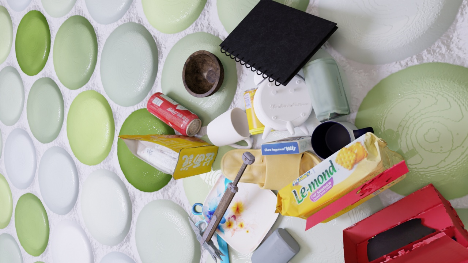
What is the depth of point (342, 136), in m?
0.647
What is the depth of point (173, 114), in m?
0.909
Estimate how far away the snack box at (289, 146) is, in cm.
71.6
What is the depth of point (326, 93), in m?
0.664
